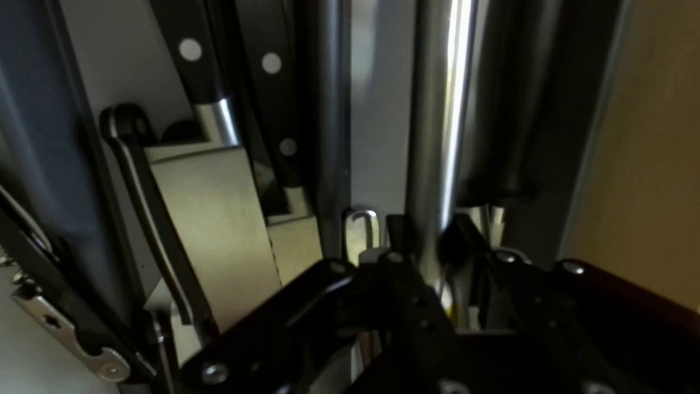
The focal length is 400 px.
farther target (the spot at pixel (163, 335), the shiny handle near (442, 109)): The spot at pixel (163, 335)
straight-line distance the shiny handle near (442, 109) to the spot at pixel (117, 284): 168 mm
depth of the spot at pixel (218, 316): 198 mm
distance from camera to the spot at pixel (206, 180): 164 mm
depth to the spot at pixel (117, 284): 191 mm
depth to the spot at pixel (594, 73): 165 mm
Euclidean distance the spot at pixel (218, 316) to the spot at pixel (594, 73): 202 mm
